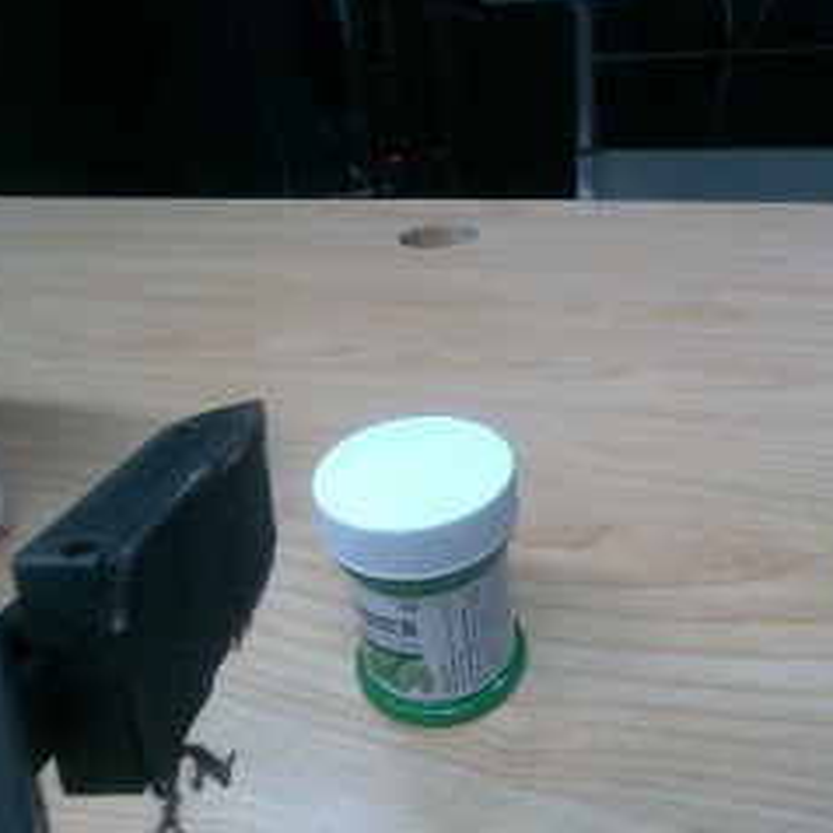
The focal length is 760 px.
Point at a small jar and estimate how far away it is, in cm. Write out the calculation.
Pixel: (414, 481)
Edge pixels: (405, 422), (448, 724)
Size in pixels = √((448 − 405)² + (724 − 422)²) = 305 px
Actual size ≈ 6.5 cm
Depth = focal length × actual size / size in pixels = 760 × 6.5 / 305 = 16.2 cm
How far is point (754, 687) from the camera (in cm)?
16.6
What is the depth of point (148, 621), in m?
0.07
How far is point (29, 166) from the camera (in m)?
1.95
